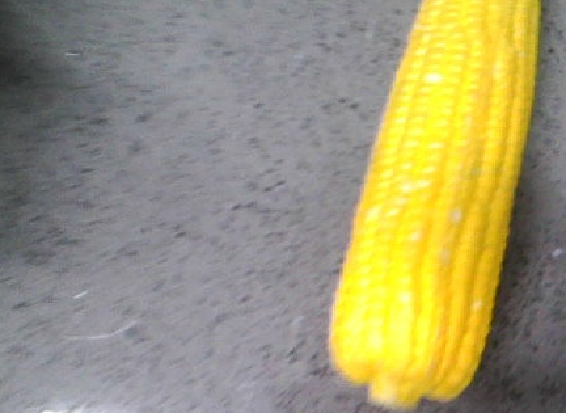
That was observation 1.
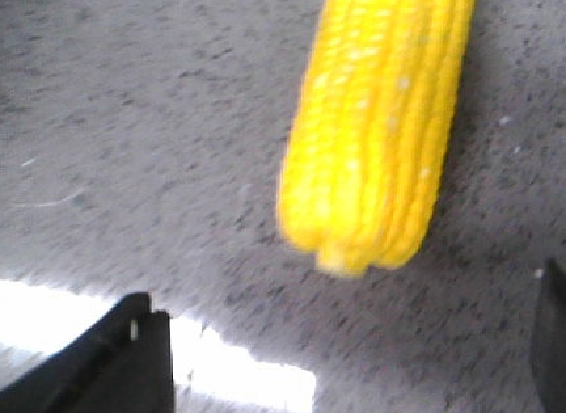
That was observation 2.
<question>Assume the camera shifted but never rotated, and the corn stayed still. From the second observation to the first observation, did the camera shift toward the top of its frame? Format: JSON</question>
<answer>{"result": "yes"}</answer>
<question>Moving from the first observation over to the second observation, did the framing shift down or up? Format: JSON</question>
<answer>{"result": "down"}</answer>
